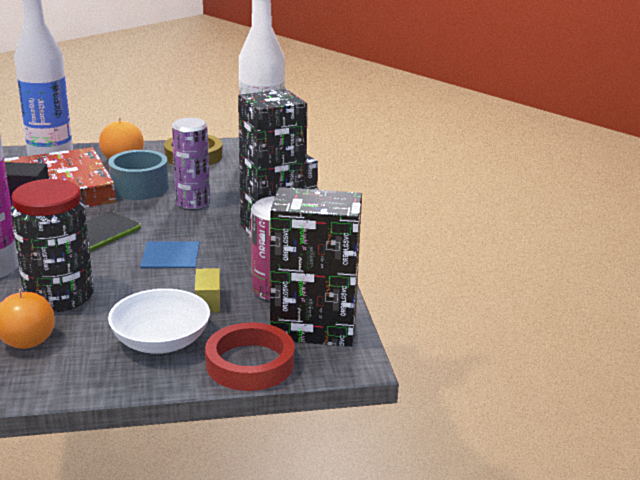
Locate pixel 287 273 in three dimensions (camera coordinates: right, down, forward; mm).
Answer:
(-37, 38, 1015)

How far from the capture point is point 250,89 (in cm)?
145.2

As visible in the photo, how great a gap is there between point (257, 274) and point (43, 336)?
0.882ft

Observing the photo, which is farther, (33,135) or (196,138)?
(33,135)

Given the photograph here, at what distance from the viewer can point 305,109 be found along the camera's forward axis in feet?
3.991

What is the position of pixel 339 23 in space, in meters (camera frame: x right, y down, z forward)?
(0.096, -1.065, 4.384)

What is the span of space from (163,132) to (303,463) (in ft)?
6.294

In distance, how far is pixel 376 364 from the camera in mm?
1021

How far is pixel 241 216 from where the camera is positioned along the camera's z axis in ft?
4.328

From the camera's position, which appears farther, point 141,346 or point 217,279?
point 217,279

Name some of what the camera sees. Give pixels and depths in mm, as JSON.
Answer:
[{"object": "box", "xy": [270, 146], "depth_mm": 1216}]

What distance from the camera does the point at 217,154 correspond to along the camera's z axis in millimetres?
1540

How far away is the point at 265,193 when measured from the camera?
1245 millimetres

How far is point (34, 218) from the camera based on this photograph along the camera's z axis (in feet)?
3.416

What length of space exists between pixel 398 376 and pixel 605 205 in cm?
121.7

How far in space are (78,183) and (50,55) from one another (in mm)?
223

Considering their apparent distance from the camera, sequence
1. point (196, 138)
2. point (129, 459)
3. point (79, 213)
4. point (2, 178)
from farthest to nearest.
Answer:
point (129, 459), point (196, 138), point (2, 178), point (79, 213)

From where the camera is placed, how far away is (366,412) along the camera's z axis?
1.917 metres
